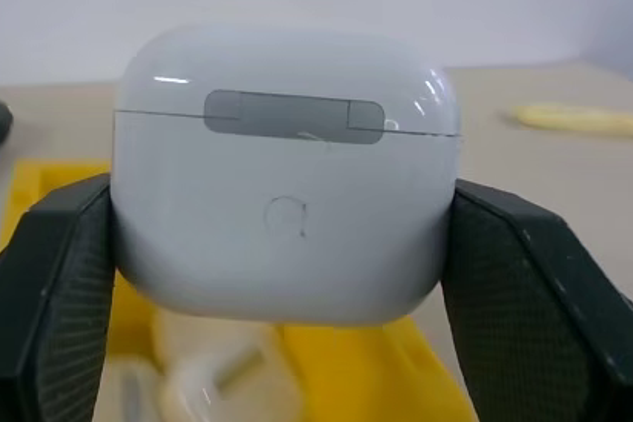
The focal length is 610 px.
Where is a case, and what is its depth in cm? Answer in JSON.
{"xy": [285, 172], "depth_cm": 8.6}
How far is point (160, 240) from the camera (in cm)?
8.9
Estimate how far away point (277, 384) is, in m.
0.193
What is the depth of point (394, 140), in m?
0.085
